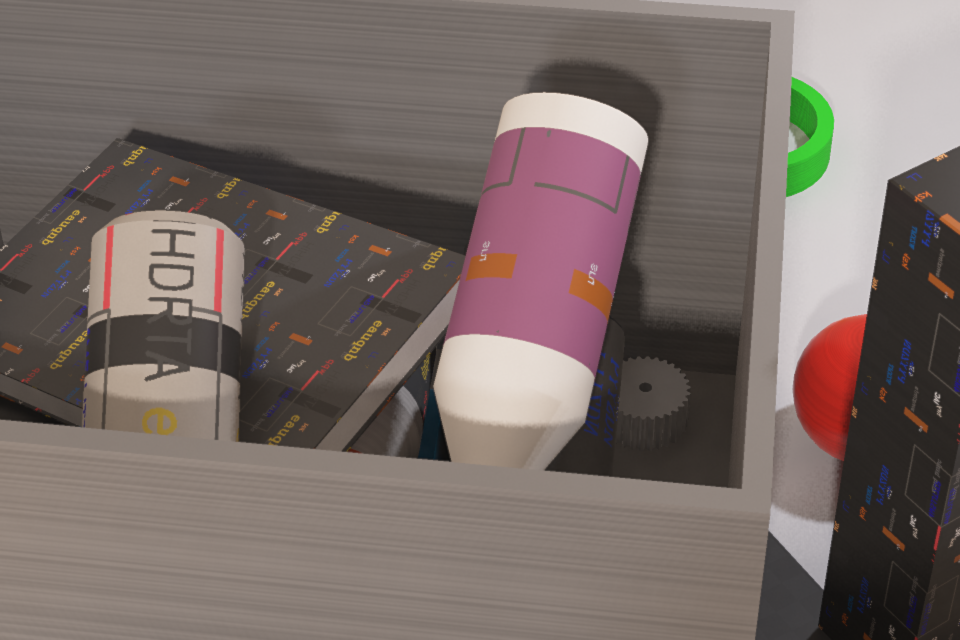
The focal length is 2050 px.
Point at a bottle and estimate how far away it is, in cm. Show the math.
Location: (538, 280)
Edges: (463, 266), (611, 301)
Span in the image = √((611 - 463)² + (301 - 266)²) = 152 px
Actual span ≈ 5.9 cm
Distance = focal length × actual span / span in the image = 2050 × 5.9 / 152 = 79.6 cm
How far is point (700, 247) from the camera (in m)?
0.993
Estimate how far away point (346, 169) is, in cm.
99.1
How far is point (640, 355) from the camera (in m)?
1.047
